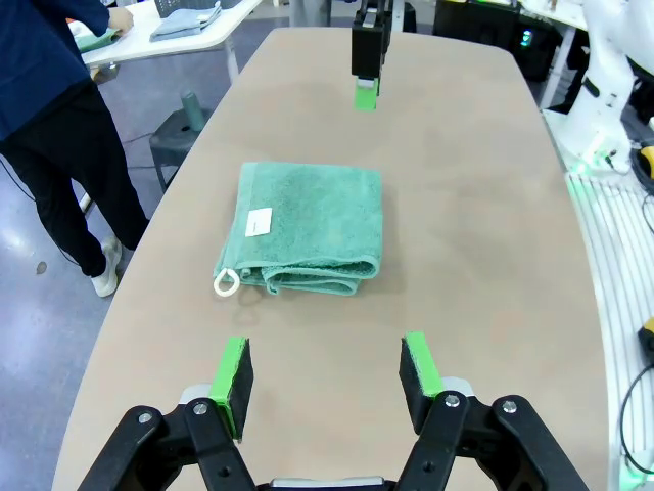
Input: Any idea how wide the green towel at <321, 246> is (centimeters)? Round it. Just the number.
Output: 17
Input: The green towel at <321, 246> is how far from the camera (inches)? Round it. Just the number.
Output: 16
